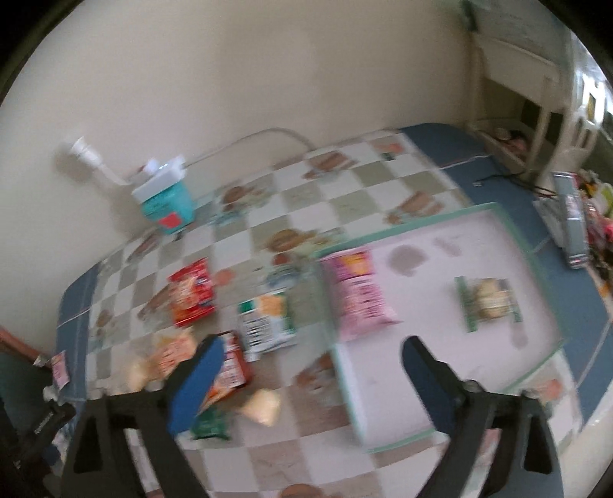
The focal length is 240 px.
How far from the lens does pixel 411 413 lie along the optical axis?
0.192 meters

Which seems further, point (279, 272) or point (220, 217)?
point (220, 217)

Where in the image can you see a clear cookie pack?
[489,303]

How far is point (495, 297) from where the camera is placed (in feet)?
0.677

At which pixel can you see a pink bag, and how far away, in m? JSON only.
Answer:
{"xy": [356, 295], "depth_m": 0.234}

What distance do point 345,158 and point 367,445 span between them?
0.451 meters

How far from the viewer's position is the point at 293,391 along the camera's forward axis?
0.761 feet

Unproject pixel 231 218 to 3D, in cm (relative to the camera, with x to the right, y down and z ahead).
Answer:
(-13.9, -9.1, 39.2)

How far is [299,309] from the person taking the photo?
0.920ft

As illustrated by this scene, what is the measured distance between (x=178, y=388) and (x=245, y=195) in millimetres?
405

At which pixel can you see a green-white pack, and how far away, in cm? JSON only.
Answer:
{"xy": [266, 320], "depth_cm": 25.4}

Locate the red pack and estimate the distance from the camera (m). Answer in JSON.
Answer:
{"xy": [192, 293], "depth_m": 0.289}

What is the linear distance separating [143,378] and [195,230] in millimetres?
277

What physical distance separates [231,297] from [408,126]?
53.2 centimetres

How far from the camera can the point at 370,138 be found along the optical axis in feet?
1.398

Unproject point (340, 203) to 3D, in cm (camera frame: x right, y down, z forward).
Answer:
(4.7, -10.3, 35.6)

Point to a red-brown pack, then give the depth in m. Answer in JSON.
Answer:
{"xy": [230, 374], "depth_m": 0.228}

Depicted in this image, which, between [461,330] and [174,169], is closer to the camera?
[461,330]

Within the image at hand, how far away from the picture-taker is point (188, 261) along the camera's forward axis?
363mm

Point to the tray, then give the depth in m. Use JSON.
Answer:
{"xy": [413, 408], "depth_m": 0.194}

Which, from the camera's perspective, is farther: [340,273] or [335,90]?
[335,90]

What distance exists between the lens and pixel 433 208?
31.4cm

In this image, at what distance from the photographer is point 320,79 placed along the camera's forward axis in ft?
1.079
